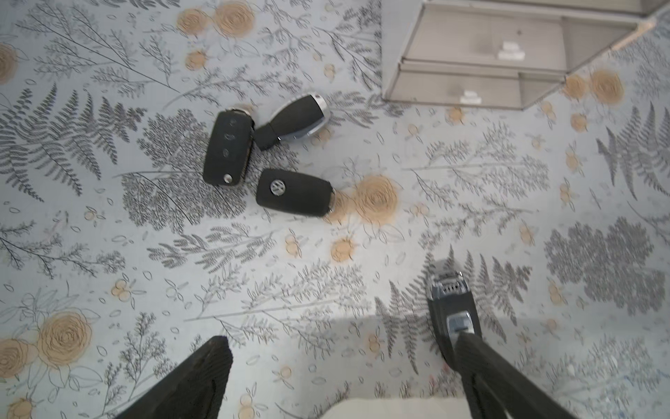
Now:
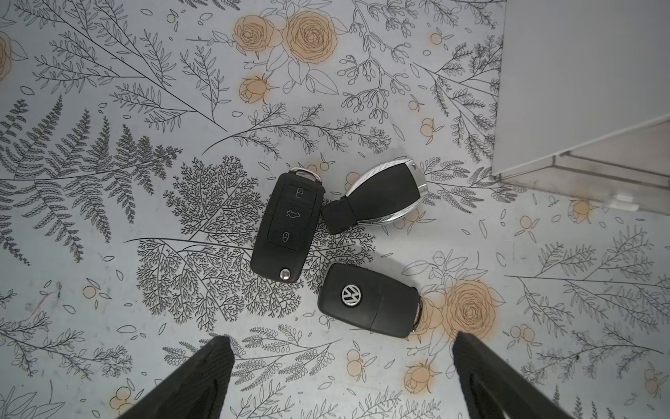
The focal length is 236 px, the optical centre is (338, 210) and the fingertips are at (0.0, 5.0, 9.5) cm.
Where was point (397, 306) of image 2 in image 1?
[314, 191]
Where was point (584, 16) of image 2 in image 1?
out of view
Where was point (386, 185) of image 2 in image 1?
[296, 109]
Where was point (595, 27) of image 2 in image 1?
out of view
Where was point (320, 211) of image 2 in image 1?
[253, 138]
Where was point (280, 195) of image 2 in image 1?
[218, 124]
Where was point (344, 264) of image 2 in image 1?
[271, 168]
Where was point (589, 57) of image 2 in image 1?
out of view
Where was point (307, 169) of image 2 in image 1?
[239, 108]
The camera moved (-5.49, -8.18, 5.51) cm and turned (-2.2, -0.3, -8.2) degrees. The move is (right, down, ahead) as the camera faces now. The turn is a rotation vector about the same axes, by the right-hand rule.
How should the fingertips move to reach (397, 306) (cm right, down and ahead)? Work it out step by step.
In image 1: (314, 191)
Lens distortion: small
Corrected for the turn = (314, 191) rotated by (2.2, 0.3, 8.2) degrees = (319, 179)
Shift in y = 179 - 306 = -127 px
Pixels from centre = 179 - 210 = -31 px
Depth = (focal length * move down - pixels from centre * move ahead) / shift = (236 * (-8.18) - (-31) * 5.51) / (-127) = (-1930.48 - (-170.81)) / (-127) = -1759.67 / (-127) = 13.9 cm
Right of the camera ≈ 3.5 cm
Down from the camera ≈ 5.3 cm
From the fingertips = (right, down, depth) - fingertips = (3.5, 5.3, 13.9) - (0.0, 5.0, 9.5) = (3.5, 0.3, 4.4) cm
If I closed now, would that point be between the fingertips? no
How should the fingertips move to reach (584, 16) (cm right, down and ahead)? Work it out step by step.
In image 1: out of view, so can't triangulate
Estimated depth ≈ 12.8 cm
Right of the camera ≈ 13.4 cm
Down from the camera ≈ -9.9 cm
From the fingertips = (right, down, depth) - fingertips = (13.4, -9.9, 12.8) - (0.0, 5.0, 9.5) = (13.4, -14.9, 3.3) cm
If I closed now, would that point be between the fingertips? no
